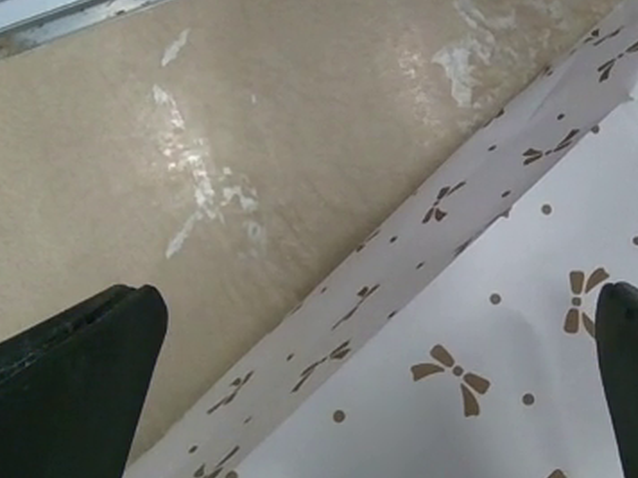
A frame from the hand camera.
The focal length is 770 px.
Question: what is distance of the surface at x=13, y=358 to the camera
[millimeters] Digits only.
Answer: 108

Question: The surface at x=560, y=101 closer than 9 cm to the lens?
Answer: no

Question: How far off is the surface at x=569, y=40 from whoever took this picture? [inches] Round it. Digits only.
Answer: 11

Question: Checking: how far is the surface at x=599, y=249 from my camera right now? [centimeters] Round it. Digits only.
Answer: 18

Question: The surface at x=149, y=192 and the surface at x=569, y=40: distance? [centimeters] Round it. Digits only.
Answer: 16

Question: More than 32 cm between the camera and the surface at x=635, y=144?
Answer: no

